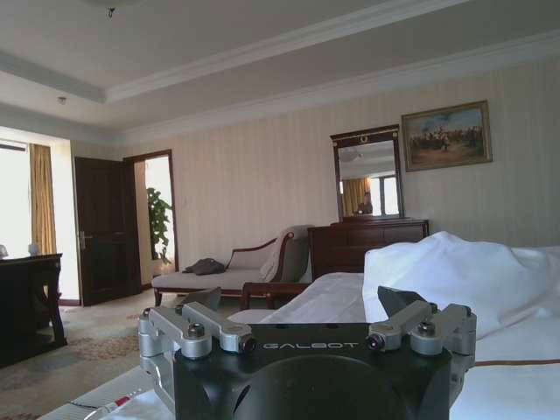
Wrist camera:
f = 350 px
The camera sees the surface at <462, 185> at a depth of 337.3 cm.
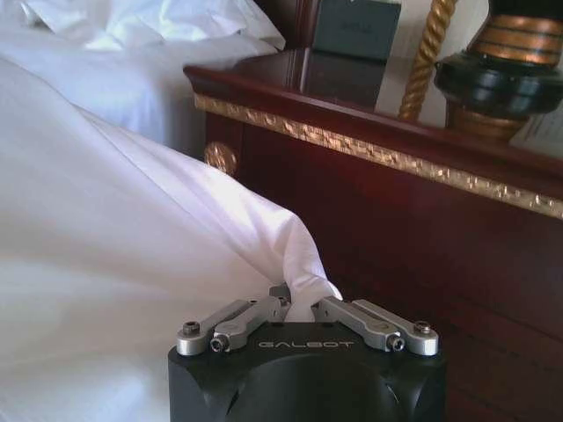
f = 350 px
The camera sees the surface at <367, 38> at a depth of 66.7 cm.
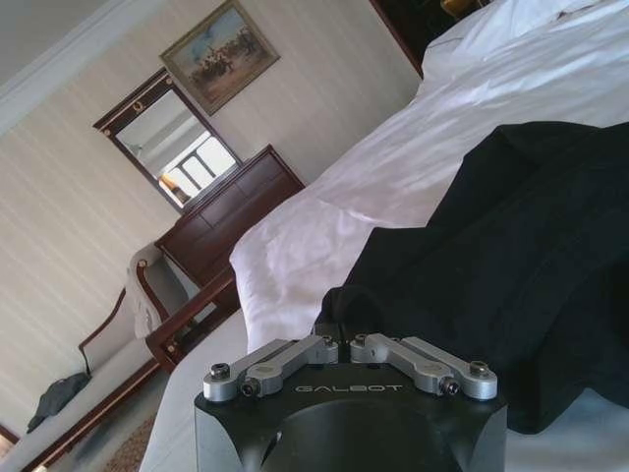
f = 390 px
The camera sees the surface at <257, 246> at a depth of 124.3 cm.
